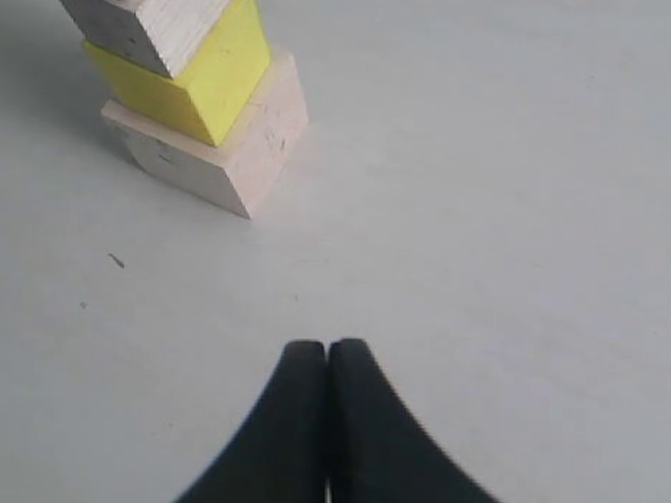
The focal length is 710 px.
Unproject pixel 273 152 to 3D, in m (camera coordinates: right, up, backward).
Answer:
(-0.037, 0.060, -0.424)

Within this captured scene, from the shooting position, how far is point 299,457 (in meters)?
0.083

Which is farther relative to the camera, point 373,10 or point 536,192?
point 373,10

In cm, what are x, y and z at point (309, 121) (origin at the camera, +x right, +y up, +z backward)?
(-1.7, 8.5, -45.8)

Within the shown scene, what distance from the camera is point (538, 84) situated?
452mm

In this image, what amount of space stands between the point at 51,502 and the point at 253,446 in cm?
36.3

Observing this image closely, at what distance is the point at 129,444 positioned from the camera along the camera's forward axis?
40.4cm

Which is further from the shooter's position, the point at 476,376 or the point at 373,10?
the point at 373,10

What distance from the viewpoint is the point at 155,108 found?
357mm

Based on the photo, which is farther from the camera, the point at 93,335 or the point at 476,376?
the point at 93,335

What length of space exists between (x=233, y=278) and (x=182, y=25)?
0.172m

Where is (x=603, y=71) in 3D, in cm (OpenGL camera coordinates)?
(17.0, 11.5, -45.0)

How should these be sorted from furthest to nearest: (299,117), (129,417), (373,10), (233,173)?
(373,10), (299,117), (129,417), (233,173)

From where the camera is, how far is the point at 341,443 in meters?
0.094

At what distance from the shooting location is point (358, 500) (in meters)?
0.076

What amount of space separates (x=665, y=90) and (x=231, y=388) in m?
0.319

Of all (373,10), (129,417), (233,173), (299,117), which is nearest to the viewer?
(233,173)

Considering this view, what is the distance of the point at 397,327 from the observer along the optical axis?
410 millimetres

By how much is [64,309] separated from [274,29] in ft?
0.759

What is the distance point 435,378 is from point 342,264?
0.084 metres

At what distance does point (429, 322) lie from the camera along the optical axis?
1.341ft

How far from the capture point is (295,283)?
0.424 meters

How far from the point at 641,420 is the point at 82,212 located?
13.62 inches
